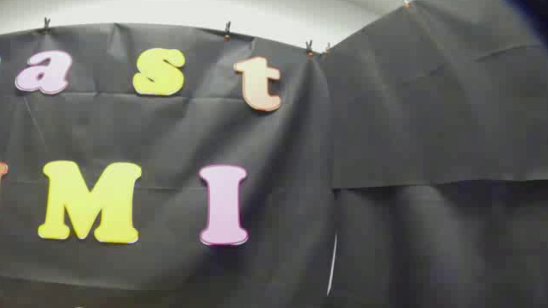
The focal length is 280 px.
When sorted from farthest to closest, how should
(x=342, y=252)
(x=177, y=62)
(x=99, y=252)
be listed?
(x=177, y=62) → (x=342, y=252) → (x=99, y=252)

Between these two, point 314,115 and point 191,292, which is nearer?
point 191,292

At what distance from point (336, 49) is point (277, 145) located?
1.841 ft

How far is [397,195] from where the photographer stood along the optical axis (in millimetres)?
757

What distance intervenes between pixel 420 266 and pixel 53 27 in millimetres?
1733

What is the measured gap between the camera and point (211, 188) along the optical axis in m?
0.888

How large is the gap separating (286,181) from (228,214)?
0.254 metres

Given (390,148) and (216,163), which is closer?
(390,148)

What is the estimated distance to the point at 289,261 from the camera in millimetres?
902

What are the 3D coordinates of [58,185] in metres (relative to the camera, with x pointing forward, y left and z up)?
(0.715, 0.700, -0.086)

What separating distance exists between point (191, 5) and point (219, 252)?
1.285 meters

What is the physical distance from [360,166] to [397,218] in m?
0.243

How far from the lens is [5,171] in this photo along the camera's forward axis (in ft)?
2.087

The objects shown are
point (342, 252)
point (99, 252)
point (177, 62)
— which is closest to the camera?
point (99, 252)

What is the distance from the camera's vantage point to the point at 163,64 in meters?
1.015

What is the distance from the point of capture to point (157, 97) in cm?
96.2

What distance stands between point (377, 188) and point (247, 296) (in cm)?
58.6

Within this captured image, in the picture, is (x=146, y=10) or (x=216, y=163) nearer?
(x=216, y=163)

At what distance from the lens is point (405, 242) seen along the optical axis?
2.250 feet

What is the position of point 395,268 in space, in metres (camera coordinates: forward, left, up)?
(0.688, -0.374, -0.330)

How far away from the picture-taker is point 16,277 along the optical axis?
1.747 feet

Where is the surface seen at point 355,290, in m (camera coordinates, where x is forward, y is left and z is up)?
(0.783, -0.298, -0.463)

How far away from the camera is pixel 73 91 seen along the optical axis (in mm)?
843
